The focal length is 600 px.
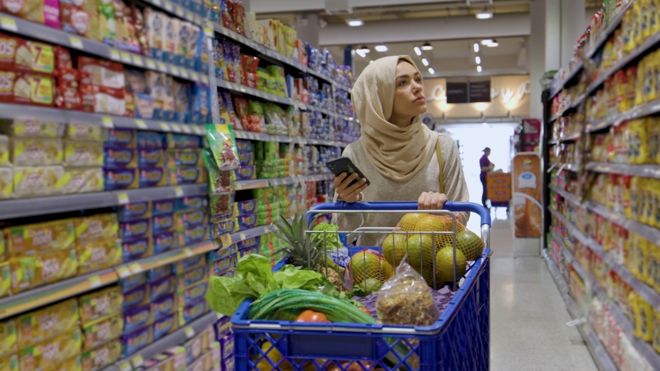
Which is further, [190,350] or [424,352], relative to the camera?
[190,350]

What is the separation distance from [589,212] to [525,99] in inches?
640

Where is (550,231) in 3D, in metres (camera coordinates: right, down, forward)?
(2.76, 0.58, 7.45)

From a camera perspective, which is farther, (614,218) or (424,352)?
(614,218)

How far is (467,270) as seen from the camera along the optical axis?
5.03 ft

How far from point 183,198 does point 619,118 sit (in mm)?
2281

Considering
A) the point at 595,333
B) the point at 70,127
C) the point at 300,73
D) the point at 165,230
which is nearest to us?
the point at 70,127

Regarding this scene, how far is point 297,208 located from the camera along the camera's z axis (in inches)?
196

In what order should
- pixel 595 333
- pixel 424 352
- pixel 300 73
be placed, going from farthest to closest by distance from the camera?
pixel 300 73 → pixel 595 333 → pixel 424 352

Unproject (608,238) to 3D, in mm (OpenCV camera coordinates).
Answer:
(1601, 303, 3408)

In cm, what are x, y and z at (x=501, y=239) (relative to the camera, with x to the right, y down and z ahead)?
(289, 92, 1001)

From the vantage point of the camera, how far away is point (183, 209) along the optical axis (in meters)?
3.16

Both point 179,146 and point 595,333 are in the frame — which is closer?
point 179,146

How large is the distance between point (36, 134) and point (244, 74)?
6.43 ft

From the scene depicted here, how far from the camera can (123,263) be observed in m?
2.65

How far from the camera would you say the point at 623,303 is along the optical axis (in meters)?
3.01

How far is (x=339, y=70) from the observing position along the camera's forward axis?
6882mm

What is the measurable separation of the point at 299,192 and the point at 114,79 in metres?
2.60

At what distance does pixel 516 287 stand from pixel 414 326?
17.7 feet

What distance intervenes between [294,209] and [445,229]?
3.44 meters

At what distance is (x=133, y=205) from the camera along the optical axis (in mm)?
2735

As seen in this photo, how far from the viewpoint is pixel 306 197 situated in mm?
5264

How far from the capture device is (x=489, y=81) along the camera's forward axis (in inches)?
753
